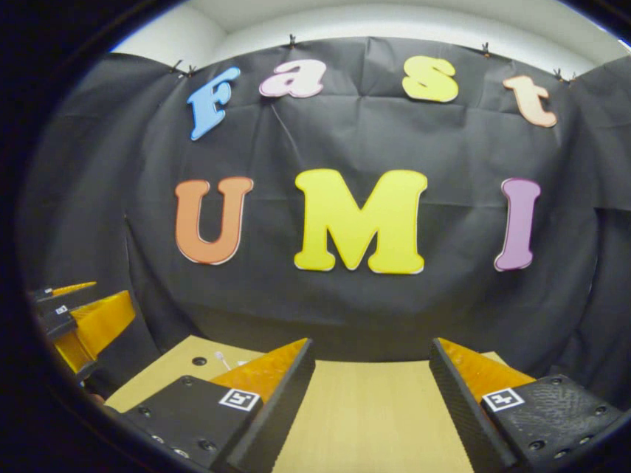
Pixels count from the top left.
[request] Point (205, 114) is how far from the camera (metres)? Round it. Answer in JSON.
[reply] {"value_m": 0.78}
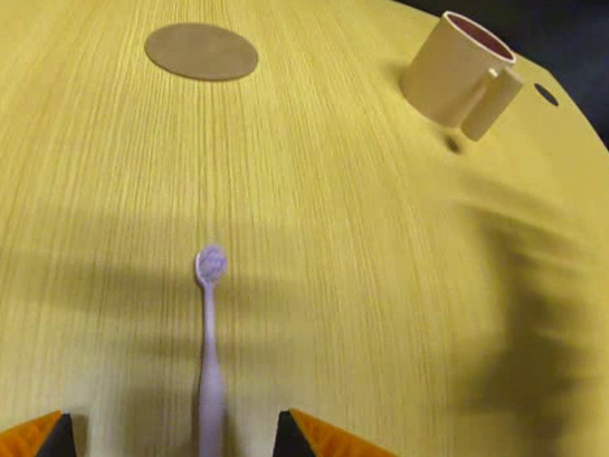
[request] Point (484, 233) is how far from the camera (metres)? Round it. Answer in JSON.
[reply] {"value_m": 0.28}
